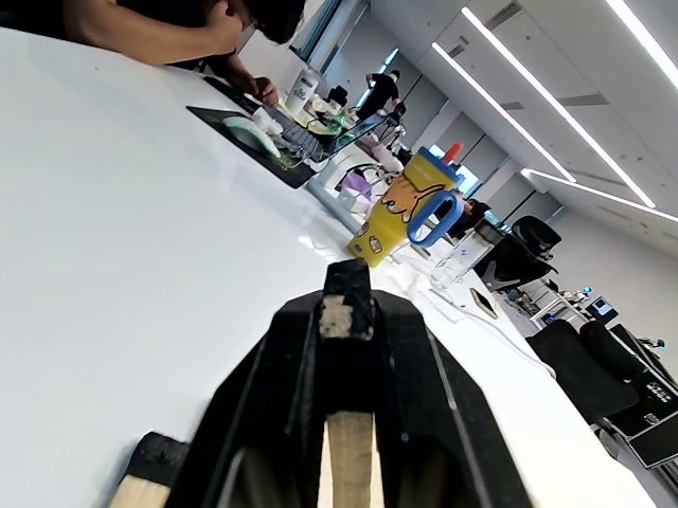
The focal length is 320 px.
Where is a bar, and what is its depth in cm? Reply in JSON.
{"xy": [350, 466], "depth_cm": 8.4}
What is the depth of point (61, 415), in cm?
14.0
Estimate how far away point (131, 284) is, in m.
0.216
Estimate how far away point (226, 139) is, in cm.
58.3
